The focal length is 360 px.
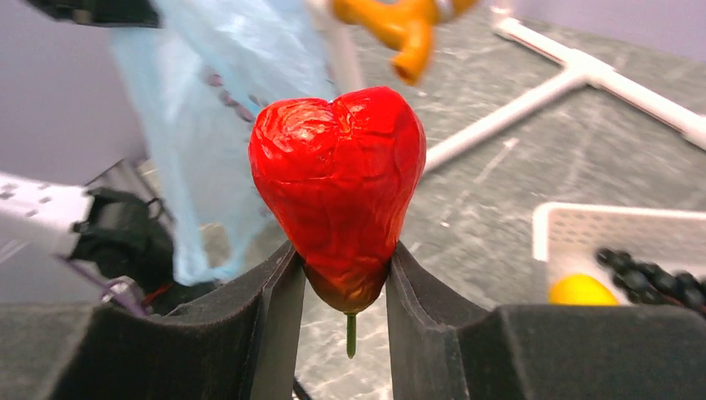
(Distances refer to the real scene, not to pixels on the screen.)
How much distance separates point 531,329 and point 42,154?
786 millimetres

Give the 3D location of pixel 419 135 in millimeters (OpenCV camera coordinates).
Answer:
(17, -18, 105)

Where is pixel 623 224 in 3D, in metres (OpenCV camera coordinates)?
(0.260, 0.026, 0.352)

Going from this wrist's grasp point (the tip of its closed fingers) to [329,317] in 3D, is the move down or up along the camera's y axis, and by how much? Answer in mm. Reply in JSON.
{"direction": "down", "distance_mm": 122}

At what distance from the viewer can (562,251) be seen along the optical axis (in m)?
0.407

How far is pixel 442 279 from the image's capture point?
1.401 ft

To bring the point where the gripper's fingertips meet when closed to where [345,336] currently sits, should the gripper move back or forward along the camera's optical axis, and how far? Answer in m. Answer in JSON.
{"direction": "forward", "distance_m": 0.264}

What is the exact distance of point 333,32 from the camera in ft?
0.961

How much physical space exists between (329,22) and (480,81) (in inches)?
15.79

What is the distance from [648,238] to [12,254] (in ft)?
2.990

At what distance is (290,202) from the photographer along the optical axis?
0.314ft

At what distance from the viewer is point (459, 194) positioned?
0.488m

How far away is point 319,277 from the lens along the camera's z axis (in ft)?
0.388

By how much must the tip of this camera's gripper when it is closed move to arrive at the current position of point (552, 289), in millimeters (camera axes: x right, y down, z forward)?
(195, 70, 202)

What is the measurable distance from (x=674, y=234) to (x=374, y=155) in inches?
15.60

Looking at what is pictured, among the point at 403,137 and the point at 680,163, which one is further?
the point at 680,163

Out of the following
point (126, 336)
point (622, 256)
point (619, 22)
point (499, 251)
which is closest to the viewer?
point (126, 336)

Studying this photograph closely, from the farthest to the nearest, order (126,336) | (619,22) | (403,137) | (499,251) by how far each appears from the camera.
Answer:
(619,22) → (499,251) → (403,137) → (126,336)

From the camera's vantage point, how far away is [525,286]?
15.81 inches

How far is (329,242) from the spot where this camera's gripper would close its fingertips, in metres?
0.044

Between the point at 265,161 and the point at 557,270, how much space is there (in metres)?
0.403

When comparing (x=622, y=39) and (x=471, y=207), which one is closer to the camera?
(x=471, y=207)

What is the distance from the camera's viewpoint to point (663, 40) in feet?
1.796

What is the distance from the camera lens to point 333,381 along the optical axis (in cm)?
38.8

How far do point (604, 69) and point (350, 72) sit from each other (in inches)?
16.29

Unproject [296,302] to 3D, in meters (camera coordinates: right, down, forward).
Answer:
(-0.021, 0.034, 0.118)

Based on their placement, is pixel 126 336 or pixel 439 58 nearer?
pixel 126 336
